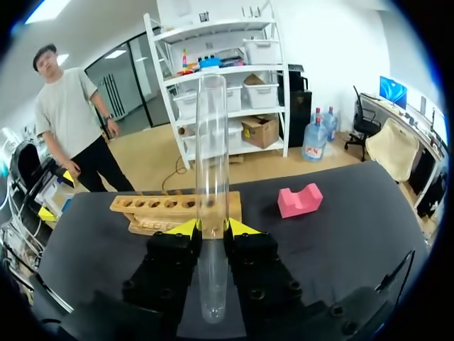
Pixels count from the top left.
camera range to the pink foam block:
9.4 in
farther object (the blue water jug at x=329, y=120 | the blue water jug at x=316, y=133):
The blue water jug at x=329, y=120
